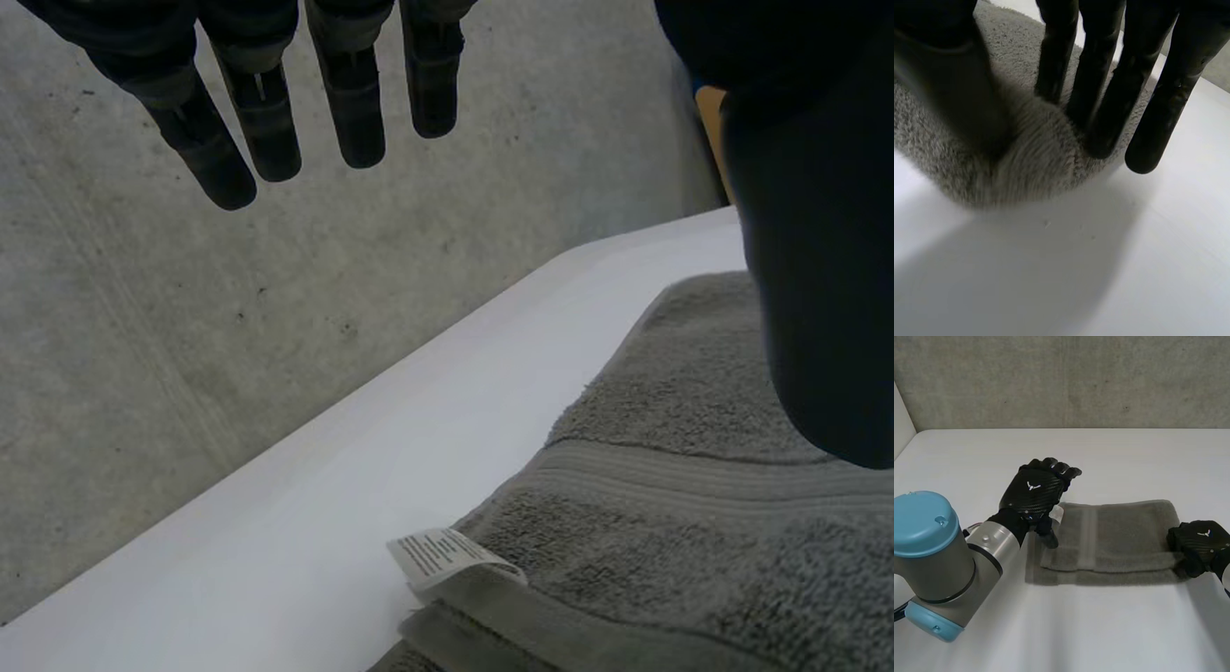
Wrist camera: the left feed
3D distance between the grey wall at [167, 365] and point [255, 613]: 32 centimetres
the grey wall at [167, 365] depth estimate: 59 centimetres
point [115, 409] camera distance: 56 centimetres
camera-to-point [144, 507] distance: 57 centimetres
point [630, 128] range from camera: 110 centimetres
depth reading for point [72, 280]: 55 centimetres
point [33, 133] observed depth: 53 centimetres
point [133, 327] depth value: 57 centimetres
